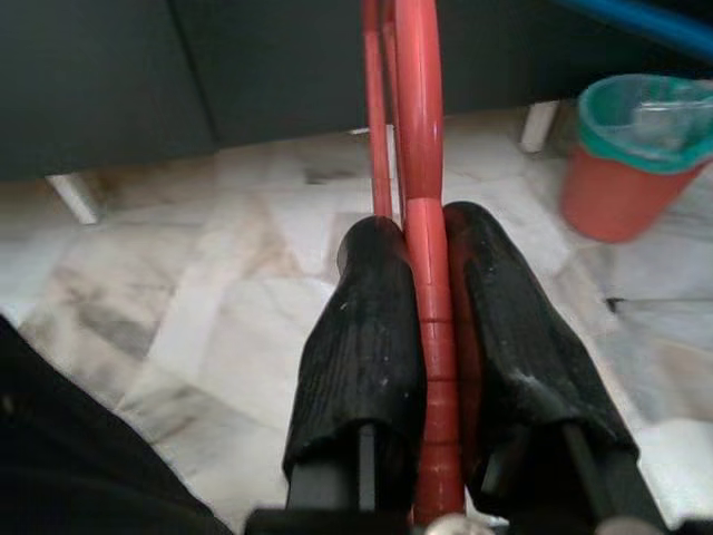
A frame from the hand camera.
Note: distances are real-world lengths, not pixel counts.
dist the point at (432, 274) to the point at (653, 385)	35.4in.
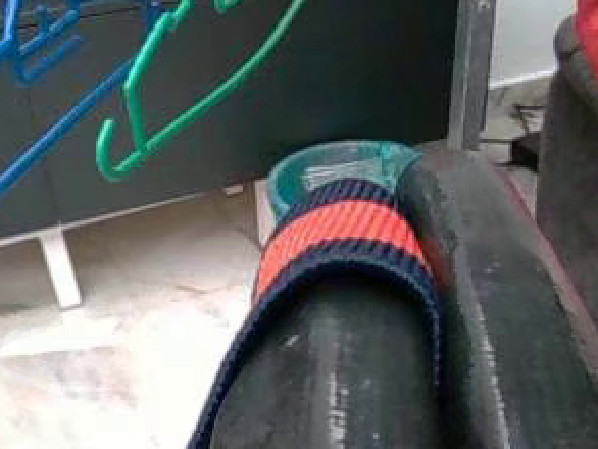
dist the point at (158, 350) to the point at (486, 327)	53.1in.
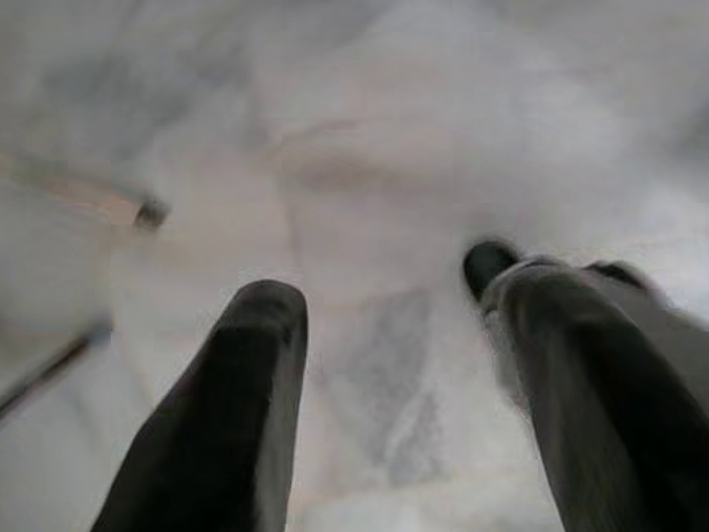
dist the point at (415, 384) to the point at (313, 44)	15.6in.
